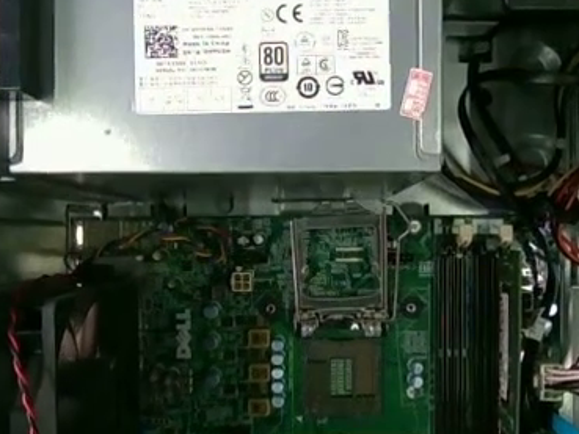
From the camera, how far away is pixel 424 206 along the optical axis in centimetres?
33.7

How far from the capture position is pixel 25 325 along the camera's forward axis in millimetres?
194

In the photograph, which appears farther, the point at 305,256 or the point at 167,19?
the point at 305,256

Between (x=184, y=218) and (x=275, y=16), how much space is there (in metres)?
0.164

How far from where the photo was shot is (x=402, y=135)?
0.621 ft

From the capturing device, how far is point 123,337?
0.272 metres

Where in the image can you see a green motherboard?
[200, 383]

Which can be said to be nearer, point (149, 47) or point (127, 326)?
point (149, 47)

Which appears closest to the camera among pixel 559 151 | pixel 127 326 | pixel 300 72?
pixel 300 72

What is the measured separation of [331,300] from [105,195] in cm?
12.5

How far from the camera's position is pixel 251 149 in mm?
191

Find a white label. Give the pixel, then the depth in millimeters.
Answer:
[247, 52], 192 millimeters

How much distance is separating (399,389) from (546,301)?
9.0 centimetres

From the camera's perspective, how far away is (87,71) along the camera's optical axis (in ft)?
0.636

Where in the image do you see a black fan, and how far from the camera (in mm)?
[58,398], 193 mm

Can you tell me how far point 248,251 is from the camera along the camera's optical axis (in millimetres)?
331

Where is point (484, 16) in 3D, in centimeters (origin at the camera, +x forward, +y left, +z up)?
(33.6, -10.6, 10.9)

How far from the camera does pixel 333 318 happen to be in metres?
0.324

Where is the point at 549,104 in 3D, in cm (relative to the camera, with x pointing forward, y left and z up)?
(33.7, -14.4, 6.2)

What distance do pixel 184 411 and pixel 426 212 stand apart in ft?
0.553
